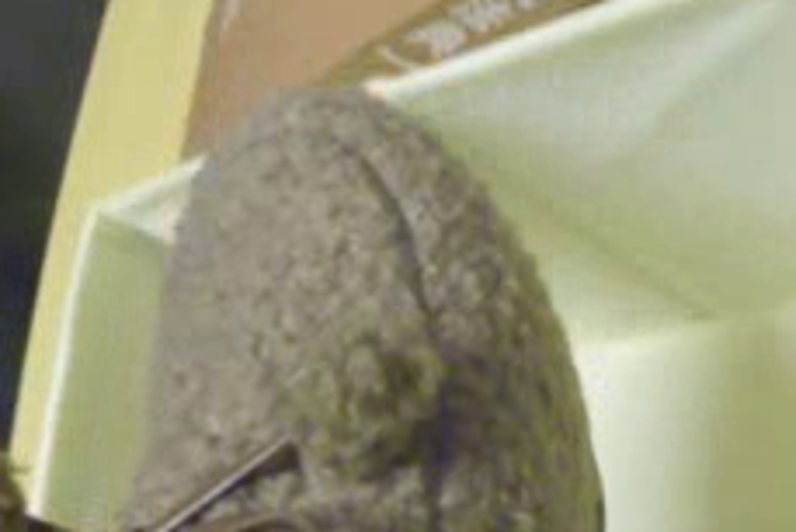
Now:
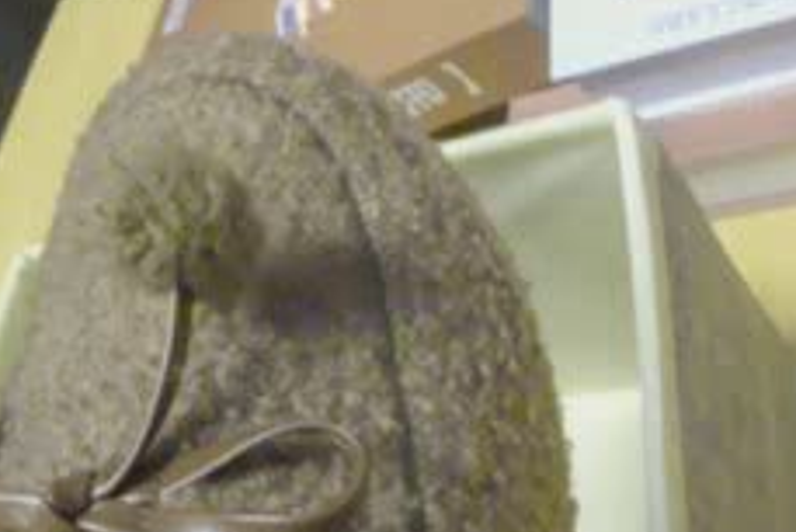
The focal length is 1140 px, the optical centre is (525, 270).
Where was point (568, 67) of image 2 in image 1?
out of view
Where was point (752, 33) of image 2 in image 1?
out of view
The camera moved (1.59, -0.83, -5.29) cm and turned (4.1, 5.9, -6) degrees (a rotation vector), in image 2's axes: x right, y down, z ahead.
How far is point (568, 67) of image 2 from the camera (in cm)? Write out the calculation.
Match in image 1: out of view, so can't triangulate
Estimated depth ≈ 39.3 cm
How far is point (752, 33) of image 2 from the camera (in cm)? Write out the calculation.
Match in image 1: out of view, so can't triangulate
Estimated depth ≈ 36.5 cm
